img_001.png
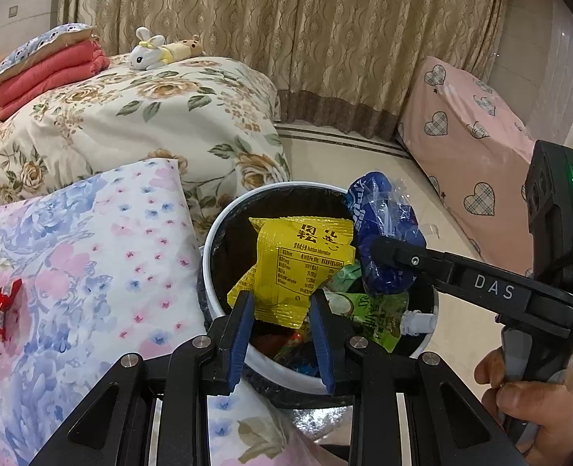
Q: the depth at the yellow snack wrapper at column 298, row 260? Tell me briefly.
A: 11.1 centimeters or so.
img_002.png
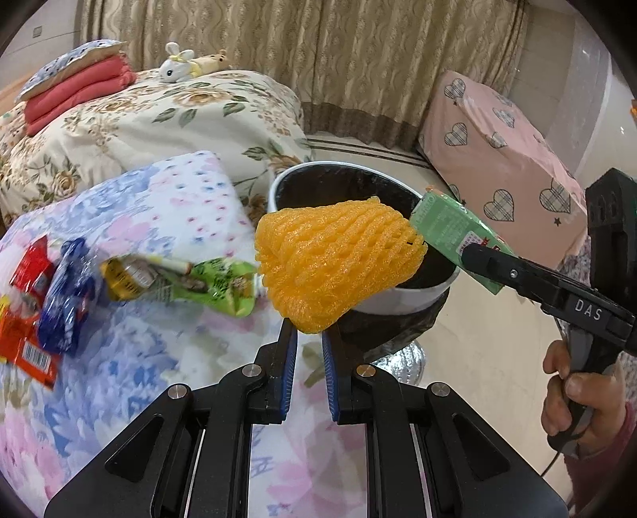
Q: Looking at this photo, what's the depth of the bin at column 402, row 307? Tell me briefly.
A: Around 17.1 centimeters.
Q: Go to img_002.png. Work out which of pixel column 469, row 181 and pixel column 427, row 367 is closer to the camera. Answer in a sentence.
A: Pixel column 427, row 367 sits closer.
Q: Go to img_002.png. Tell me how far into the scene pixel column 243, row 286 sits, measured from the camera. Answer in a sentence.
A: Pixel column 243, row 286 sits about 17.7 centimeters away.
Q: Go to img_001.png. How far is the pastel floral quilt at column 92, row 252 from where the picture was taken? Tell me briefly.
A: Looks like 18.5 centimeters.
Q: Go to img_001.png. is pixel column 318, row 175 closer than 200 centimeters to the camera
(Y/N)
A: Y
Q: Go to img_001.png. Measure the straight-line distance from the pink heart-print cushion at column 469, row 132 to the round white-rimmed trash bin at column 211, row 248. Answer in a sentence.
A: My estimate is 148.1 centimeters.
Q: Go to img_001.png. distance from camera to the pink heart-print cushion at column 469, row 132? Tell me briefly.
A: Around 100.2 centimeters.
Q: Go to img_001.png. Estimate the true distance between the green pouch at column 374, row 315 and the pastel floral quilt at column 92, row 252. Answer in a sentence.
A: It comes to 26.8 centimeters.
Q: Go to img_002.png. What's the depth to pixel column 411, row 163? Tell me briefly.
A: Roughly 164.1 centimeters from the viewpoint.
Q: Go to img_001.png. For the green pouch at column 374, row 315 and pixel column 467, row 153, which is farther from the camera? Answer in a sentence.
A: My answer is pixel column 467, row 153.
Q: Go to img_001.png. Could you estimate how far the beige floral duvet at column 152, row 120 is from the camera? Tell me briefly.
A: 50.5 centimeters from the camera.
